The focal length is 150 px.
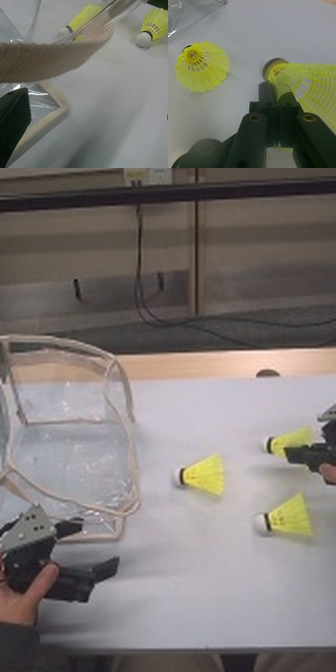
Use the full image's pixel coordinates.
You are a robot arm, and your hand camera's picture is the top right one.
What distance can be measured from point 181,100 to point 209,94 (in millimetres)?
38

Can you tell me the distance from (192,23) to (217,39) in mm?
81

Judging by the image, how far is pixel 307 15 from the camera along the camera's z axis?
26.2 centimetres

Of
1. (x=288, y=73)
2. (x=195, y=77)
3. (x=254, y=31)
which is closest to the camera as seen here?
(x=288, y=73)

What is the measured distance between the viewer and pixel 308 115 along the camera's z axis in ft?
0.236

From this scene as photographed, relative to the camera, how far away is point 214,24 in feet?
0.955

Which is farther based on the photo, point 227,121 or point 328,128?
point 227,121

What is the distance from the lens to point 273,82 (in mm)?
115

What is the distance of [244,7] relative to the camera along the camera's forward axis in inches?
12.11

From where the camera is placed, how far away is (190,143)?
0.557ft

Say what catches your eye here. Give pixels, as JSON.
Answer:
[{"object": "yellow shuttlecock", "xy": [316, 93]}]

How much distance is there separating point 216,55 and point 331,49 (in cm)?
16.3

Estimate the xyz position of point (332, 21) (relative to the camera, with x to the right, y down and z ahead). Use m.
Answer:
(0.132, -0.103, 0.243)

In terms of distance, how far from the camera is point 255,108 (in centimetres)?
8.8

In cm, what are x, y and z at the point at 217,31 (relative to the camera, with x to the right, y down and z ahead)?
(-6.2, -9.4, 27.6)

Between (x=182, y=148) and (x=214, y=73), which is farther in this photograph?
(x=214, y=73)

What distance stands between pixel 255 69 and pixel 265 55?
0.029 m

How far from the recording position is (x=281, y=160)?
144mm
